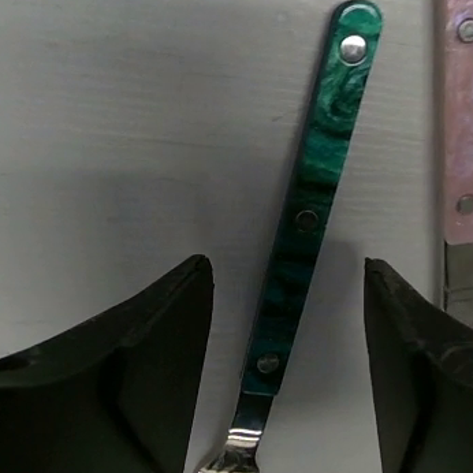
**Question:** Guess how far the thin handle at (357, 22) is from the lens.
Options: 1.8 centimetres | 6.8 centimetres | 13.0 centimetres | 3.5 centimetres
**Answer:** 13.0 centimetres

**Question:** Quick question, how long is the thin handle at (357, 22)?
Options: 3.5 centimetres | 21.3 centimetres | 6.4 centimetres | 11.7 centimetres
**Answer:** 11.7 centimetres

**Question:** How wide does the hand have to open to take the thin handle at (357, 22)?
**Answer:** 1.2 centimetres.

